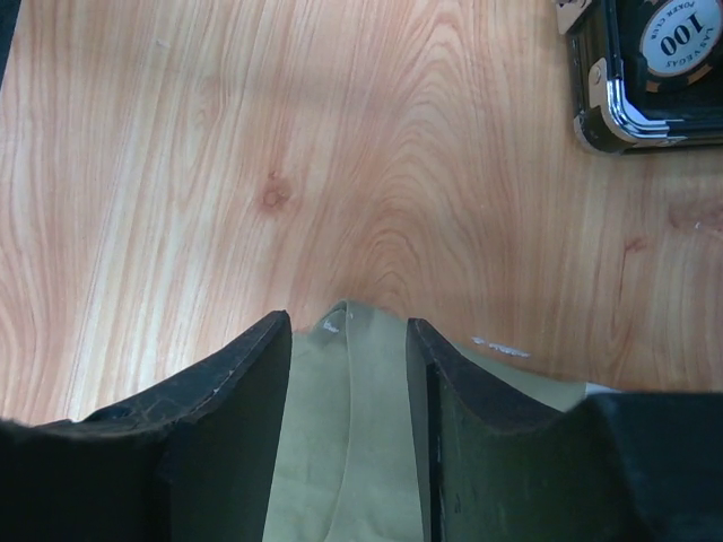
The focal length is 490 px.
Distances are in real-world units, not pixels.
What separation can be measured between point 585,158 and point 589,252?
0.037m

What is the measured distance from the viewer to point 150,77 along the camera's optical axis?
0.626 feet

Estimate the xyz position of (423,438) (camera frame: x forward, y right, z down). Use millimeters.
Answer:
(105, 13, 36)

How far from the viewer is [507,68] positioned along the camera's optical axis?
0.627 ft

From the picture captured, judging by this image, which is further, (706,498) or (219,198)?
(219,198)

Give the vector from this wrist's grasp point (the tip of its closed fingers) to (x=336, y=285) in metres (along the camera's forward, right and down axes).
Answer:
(0.038, -0.005, -0.012)

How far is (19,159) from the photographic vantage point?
18.9 centimetres

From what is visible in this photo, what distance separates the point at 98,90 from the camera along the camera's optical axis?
7.51 inches

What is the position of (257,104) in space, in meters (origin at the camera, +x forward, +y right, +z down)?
(0.190, -0.041, -0.066)

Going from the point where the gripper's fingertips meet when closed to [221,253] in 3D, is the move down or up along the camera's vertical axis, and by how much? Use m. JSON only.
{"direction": "up", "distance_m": 0.024}

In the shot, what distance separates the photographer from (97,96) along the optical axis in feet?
0.625

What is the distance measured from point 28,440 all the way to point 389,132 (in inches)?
6.64

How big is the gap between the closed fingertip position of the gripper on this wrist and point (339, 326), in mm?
37

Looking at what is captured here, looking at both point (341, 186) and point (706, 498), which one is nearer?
point (706, 498)

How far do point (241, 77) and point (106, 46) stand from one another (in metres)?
0.055

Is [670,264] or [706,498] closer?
[706,498]

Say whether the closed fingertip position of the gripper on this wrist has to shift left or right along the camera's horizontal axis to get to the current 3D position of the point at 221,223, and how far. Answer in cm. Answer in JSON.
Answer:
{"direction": "left", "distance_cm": 4.9}

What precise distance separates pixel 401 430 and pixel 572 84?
0.475 ft

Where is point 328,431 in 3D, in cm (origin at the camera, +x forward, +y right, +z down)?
(18.4, -1.3, 6.1)

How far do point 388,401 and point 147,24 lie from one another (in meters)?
0.176

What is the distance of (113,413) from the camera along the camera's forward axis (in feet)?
0.262

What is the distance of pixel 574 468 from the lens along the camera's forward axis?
1.43 inches

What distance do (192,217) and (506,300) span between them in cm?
12.6

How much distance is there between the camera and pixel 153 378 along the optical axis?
0.185 metres

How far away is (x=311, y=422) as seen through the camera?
0.605 feet
